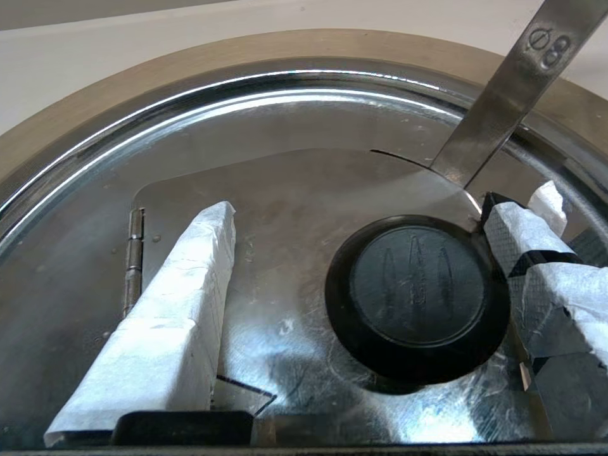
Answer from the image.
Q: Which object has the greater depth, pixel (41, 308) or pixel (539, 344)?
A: pixel (41, 308)
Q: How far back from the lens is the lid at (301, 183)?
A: 5.7 in
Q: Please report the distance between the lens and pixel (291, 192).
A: 5.6 in
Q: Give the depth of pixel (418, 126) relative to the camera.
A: 6.2 in
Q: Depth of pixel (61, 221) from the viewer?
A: 5.9 in
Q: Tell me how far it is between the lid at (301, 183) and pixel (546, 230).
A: 3.1 in
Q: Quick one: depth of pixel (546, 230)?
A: 3.8 in
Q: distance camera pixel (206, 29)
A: 8.1 in
